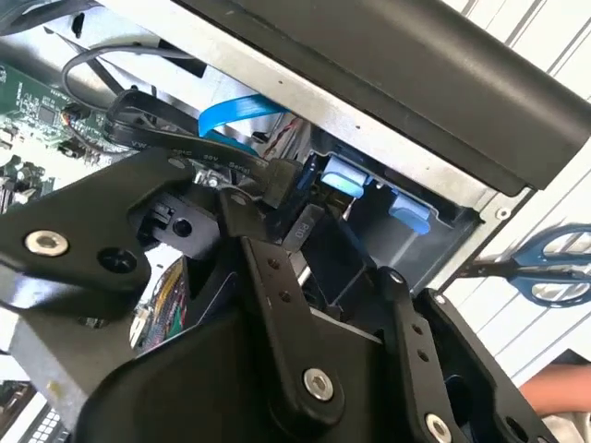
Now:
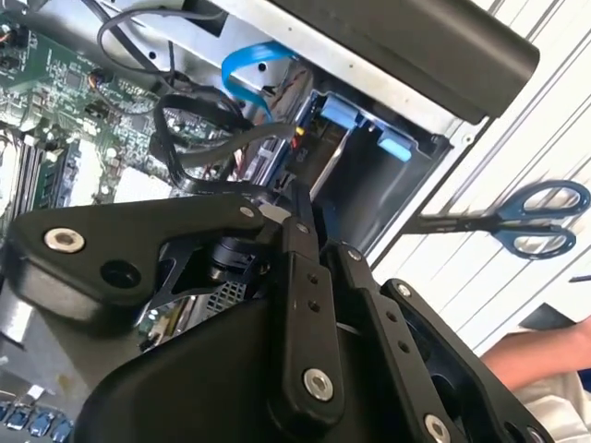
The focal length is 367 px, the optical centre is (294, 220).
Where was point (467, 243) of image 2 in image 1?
[481, 287]
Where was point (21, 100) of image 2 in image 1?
out of view
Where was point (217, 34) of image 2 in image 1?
[199, 75]
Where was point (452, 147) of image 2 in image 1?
[482, 221]
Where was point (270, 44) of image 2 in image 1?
[255, 99]
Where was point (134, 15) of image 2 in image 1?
[102, 52]
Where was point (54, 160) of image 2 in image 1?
[23, 201]
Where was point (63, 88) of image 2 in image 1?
[35, 124]
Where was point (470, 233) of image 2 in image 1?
[484, 278]
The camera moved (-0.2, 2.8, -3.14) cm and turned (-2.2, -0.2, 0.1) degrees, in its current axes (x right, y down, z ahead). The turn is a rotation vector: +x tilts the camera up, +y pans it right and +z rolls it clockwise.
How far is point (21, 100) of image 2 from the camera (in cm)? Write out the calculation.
In image 1: out of view, so can't triangulate
Depth ≈ 30.9 cm
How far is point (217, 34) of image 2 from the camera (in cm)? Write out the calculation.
In image 1: (199, 75)
Lens distortion: small
Corrected for the turn = (199, 75) rotated by (2.2, 0.2, -0.1) degrees = (199, 59)
Disparity in y = 59 - 34 = 25 px
Pixels from centre = 59 - 220 = -161 px
Depth = (focal length × move down - pixels from centre × move ahead) / disparity = (367 × 2.8 - (-161) × (-3.14)) / 25 = (1027.6 - 505.54) / 25 = 522.06 / 25 = 20.9 cm
